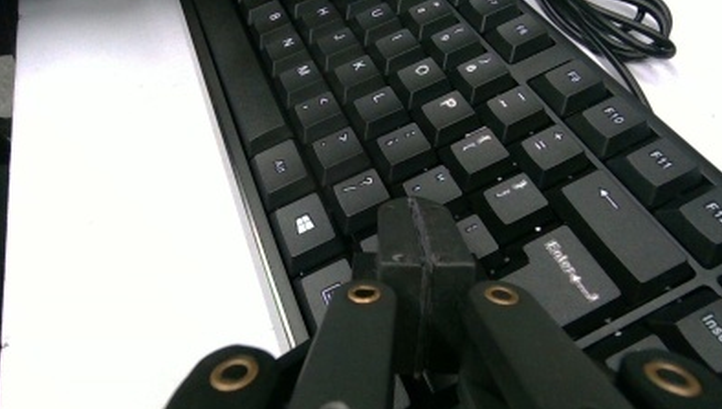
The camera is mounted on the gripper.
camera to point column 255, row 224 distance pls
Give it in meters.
0.127m.
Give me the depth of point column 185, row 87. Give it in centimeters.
18.2cm.
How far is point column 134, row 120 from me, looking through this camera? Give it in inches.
6.9in.
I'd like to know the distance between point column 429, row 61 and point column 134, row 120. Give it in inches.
5.1in.
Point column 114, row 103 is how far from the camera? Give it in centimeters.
18.4cm.
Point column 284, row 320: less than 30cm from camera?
Yes.
